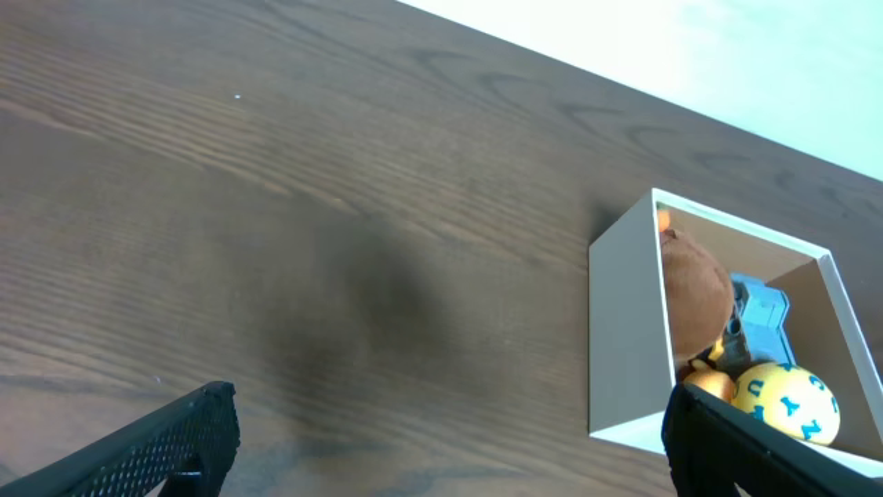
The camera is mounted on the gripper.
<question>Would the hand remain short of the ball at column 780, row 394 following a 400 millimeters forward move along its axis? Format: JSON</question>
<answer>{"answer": false}</answer>
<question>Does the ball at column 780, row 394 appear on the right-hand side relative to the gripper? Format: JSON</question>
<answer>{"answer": true}</answer>
